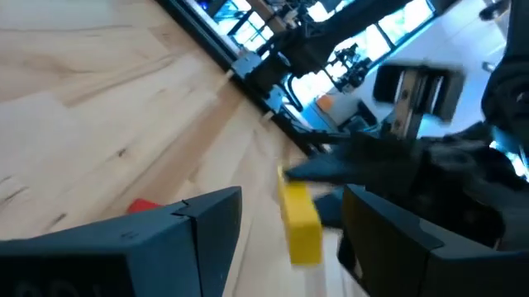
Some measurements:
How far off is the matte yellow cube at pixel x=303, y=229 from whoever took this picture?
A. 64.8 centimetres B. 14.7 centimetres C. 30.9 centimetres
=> B. 14.7 centimetres
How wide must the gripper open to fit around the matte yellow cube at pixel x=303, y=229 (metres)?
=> 0.020 metres
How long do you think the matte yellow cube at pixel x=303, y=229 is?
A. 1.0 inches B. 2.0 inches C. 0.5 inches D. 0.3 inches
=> B. 2.0 inches
